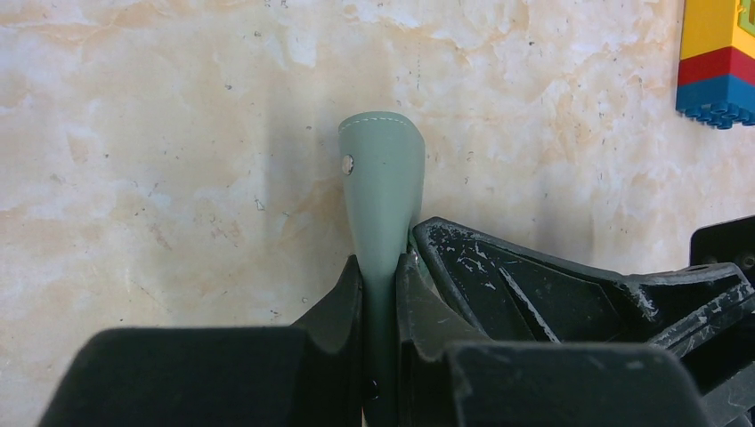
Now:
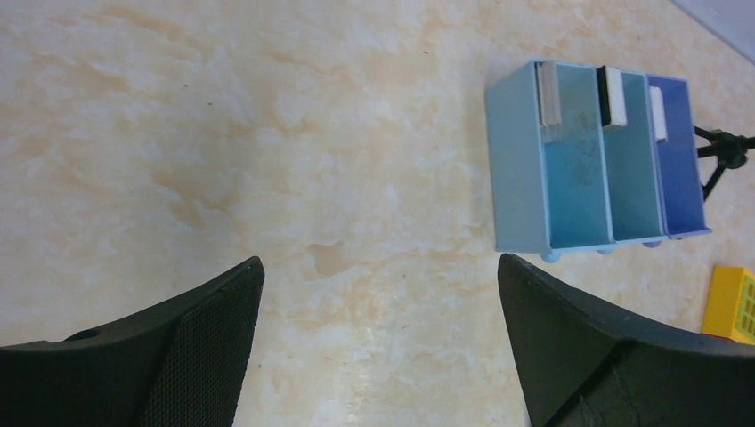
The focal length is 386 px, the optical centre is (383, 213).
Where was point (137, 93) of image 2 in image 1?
out of view
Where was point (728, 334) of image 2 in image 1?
[729, 39]
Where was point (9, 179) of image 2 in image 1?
out of view
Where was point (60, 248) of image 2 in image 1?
out of view
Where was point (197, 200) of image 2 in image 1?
out of view
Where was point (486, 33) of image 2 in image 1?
out of view
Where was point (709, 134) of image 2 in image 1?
out of view
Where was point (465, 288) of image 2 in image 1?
[71, 23]
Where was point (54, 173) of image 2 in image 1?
out of view
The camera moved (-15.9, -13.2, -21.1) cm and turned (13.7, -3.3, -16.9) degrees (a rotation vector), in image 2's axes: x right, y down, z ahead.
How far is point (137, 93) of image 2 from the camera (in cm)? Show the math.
Same point in image 1: out of view, so can't triangulate
Estimated depth ≈ 27.1 cm
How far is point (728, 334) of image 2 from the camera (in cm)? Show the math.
Same point in image 1: (729, 39)
Lens distortion: small
With the camera's turn undone = (729, 39) rotated by (-13.7, 3.3, 16.9) degrees = (777, 242)
Disparity in y = 242 - 334 = -92 px
Pixels from centre = 242 - 213 = 29 px
Depth = (focal length · move down - pixels from centre · move ahead) / disparity = (386 · (-13.2) - 29 · (-21.1)) / (-92) = (-5095.2 - (-611.9)) / (-92) = -4483.3 / (-92) = 48.7 cm
